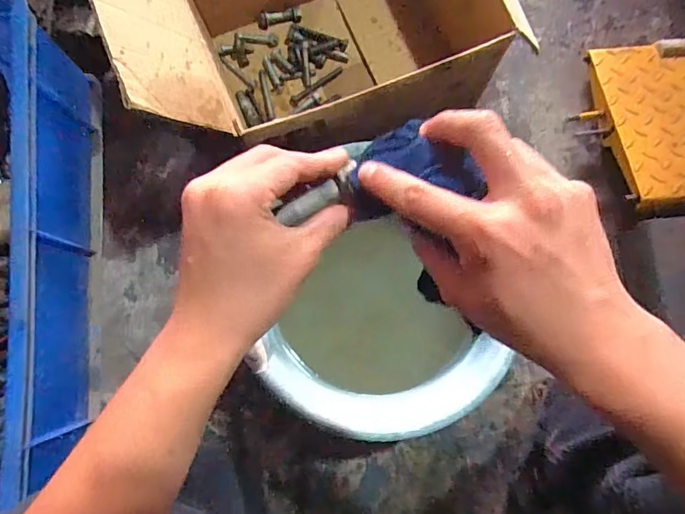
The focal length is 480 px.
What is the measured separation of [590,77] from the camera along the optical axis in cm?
82.6

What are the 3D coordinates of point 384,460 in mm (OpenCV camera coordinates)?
(66, 320, 755)

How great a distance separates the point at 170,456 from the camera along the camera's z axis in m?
0.24

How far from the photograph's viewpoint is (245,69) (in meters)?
0.84

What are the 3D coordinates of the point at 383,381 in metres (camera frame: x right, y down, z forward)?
(0.068, 0.208, 0.797)

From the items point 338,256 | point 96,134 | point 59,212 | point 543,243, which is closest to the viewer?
point 543,243

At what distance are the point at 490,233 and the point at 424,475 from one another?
646 millimetres

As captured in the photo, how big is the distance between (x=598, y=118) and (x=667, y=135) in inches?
4.19

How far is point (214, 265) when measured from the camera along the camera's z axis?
9.38 inches

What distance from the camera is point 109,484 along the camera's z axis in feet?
0.76

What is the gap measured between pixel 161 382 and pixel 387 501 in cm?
62.0

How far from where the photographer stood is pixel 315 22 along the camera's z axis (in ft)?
2.81

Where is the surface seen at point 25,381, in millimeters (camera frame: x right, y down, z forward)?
(-294, 115, 442)

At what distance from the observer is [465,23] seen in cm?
73.3

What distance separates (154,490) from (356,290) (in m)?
0.57

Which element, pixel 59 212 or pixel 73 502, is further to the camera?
pixel 59 212

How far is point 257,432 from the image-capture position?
0.75m

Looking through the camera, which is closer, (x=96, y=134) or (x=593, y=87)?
(x=96, y=134)

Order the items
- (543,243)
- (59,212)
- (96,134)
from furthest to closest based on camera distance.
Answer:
1. (96,134)
2. (59,212)
3. (543,243)

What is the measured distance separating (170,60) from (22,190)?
0.23m

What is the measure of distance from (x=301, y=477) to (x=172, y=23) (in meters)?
0.68

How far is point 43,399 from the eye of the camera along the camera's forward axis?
470mm
